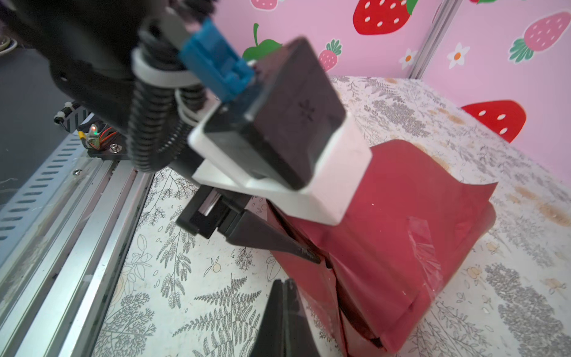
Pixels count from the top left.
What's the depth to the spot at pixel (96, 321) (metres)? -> 0.175 metres
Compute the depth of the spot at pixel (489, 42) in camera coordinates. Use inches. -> 20.4 inches
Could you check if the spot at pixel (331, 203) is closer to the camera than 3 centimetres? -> nope
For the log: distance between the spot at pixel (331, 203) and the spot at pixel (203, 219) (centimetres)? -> 8.7 centimetres
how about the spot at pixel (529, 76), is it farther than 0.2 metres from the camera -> yep
